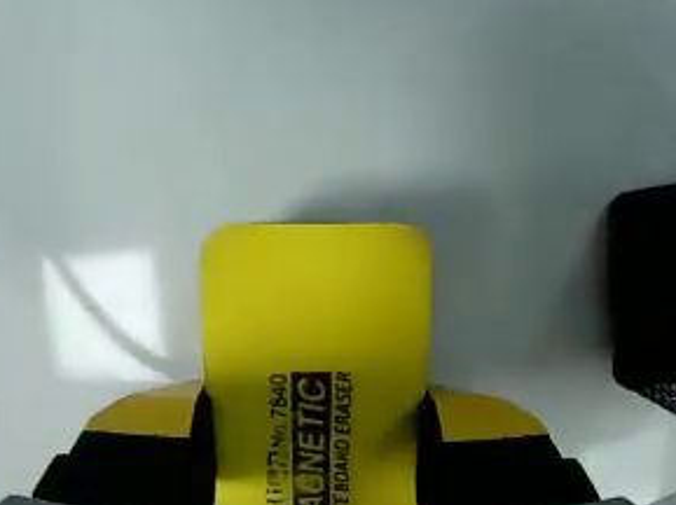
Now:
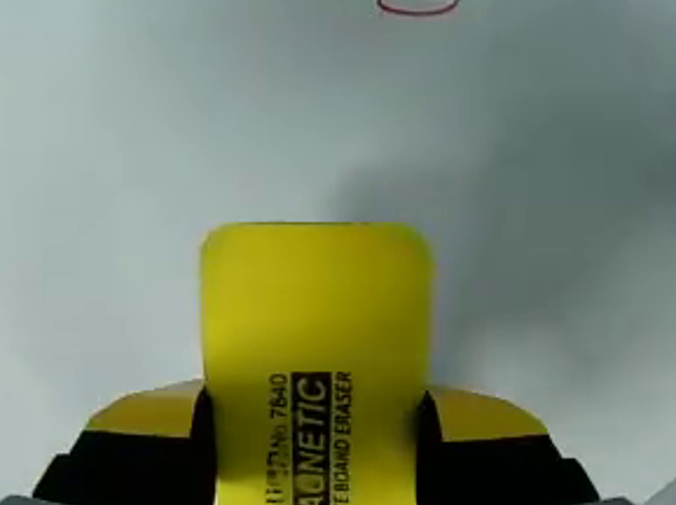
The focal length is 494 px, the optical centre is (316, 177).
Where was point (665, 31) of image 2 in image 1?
[622, 36]
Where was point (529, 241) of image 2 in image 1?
hidden
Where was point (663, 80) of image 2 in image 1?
[584, 97]
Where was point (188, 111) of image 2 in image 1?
out of view
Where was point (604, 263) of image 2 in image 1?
hidden
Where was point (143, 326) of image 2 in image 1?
out of view
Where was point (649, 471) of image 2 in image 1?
out of view
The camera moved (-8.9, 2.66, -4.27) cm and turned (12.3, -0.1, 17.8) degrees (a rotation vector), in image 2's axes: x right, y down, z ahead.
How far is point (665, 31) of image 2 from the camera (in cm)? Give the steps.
Match in image 1: (622, 36)
Lens distortion: too large to triangulate
Depth by eye: about 21.0 cm
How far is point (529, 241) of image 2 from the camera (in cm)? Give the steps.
Match in image 1: hidden, so can't triangulate
Depth by eye: about 18.6 cm
